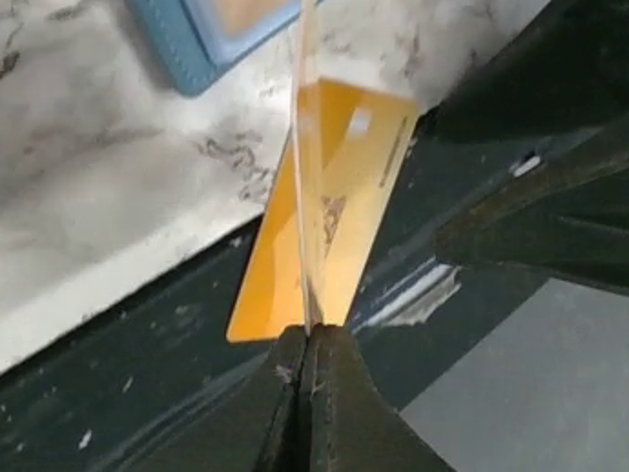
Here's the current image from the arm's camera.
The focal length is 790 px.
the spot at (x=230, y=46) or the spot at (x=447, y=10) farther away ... spot at (x=447, y=10)
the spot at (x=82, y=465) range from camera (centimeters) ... 22.6
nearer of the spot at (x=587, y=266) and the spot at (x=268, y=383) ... spot at (x=268, y=383)
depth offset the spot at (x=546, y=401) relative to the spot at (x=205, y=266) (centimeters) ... 21.0
